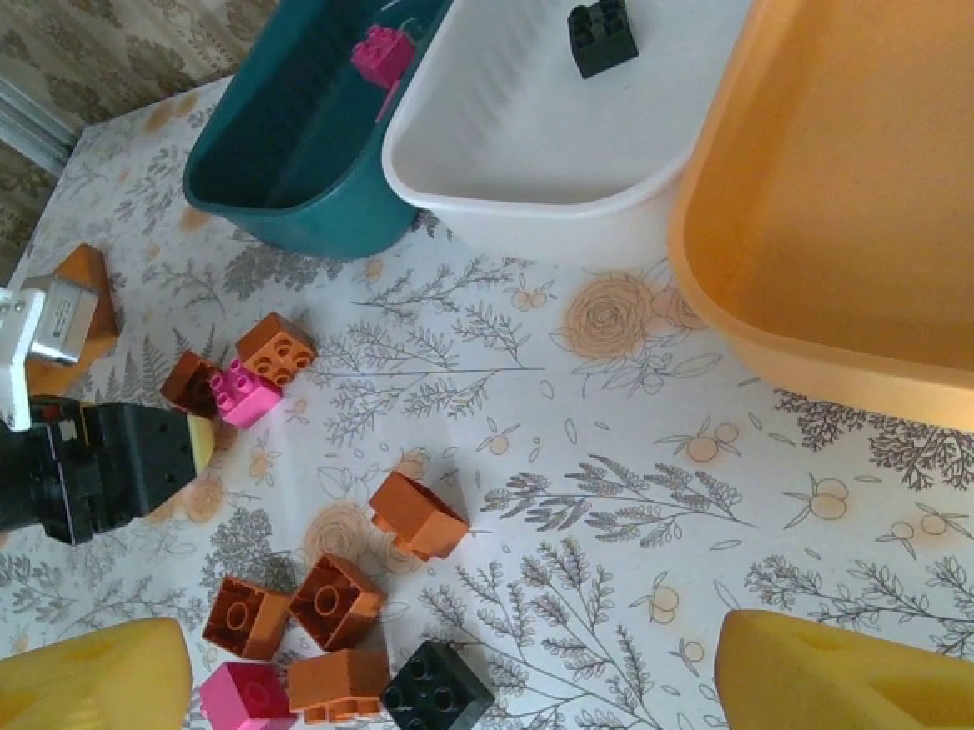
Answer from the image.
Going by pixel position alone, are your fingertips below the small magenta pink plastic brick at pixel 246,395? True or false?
True.
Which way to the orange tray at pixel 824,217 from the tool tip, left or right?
Right.
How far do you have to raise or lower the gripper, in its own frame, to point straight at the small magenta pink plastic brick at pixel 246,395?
85 millimetres down.
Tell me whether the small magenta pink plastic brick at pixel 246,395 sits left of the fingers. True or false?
True.
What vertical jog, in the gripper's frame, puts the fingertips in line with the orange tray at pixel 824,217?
28 millimetres up.
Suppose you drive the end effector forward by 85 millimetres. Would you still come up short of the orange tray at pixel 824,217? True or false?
True.
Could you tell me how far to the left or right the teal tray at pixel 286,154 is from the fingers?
112 millimetres left.
